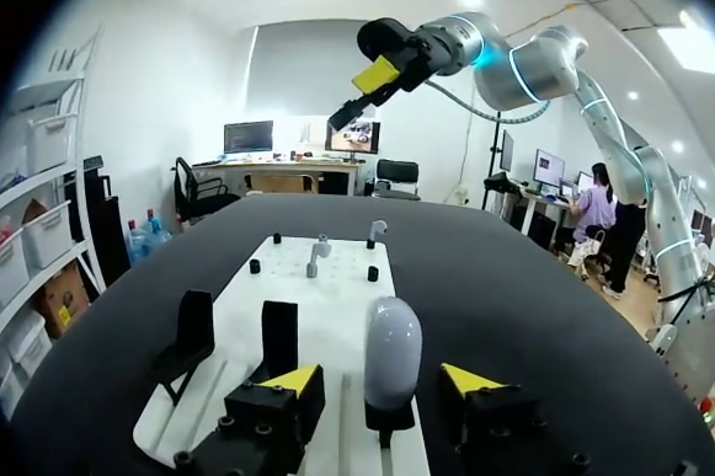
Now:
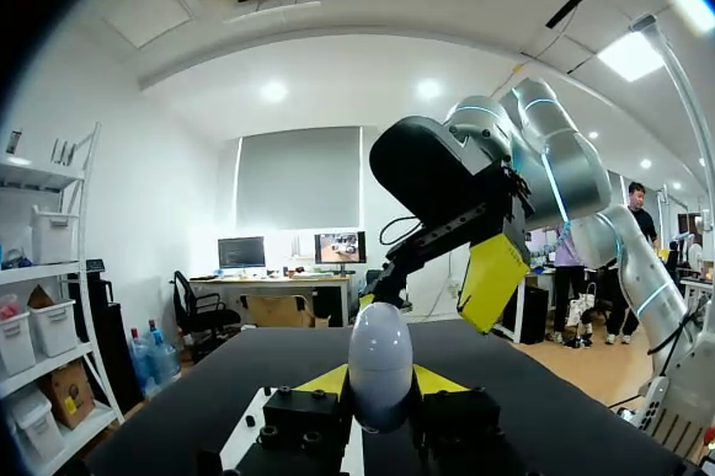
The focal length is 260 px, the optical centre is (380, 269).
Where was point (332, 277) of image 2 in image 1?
[341, 163]
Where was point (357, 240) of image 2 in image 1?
[371, 130]
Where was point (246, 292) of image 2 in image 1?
[250, 172]
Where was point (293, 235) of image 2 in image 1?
[304, 122]
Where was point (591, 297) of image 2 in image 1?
[597, 244]
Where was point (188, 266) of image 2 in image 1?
[192, 153]
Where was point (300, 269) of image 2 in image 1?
[309, 154]
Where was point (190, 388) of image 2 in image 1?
[185, 244]
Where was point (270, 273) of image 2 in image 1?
[276, 156]
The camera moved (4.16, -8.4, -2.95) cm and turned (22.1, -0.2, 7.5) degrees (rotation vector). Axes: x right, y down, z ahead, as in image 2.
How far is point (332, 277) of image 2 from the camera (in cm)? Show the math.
Same point in image 1: (341, 163)
Lens distortion: too large to triangulate
Depth by eye ≈ 232.3 cm
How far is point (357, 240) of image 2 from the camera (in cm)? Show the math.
Same point in image 1: (371, 130)
Lens distortion: too large to triangulate
Depth by eye ≈ 272.2 cm
